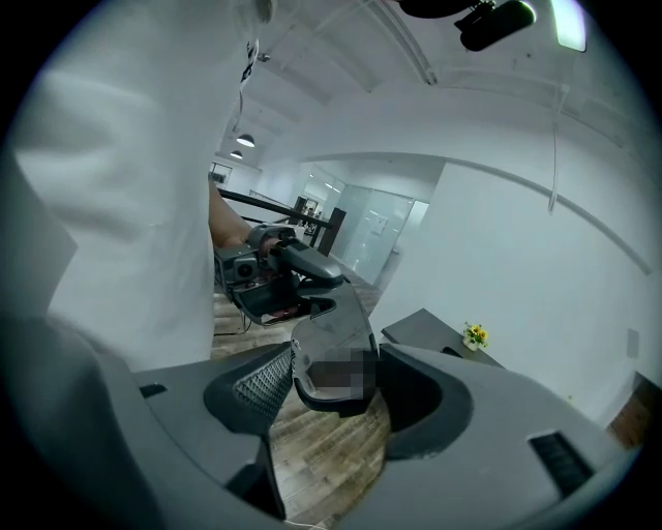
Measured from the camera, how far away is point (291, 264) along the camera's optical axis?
0.643 feet

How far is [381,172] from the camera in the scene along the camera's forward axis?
11.548ft

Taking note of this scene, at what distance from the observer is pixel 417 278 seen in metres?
1.326

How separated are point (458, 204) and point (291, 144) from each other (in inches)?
175.28

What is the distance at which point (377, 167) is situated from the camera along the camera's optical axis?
3.574 metres

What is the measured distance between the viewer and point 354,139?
77.31 inches

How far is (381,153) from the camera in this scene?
165.3 centimetres

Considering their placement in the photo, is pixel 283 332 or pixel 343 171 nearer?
pixel 283 332

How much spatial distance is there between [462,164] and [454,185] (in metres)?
0.238

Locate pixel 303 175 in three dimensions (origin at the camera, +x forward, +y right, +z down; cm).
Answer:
(368.9, -80.0, -234.4)

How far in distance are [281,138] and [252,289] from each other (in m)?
6.016

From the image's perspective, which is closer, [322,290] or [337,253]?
[322,290]

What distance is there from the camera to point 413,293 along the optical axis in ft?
4.400

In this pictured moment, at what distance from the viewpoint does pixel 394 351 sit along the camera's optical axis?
93mm

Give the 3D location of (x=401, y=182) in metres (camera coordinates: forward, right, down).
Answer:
(3.133, 1.520, -1.878)

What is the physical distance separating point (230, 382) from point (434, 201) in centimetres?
166.2

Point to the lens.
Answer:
(333, 333)

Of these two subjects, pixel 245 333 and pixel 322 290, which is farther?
pixel 245 333
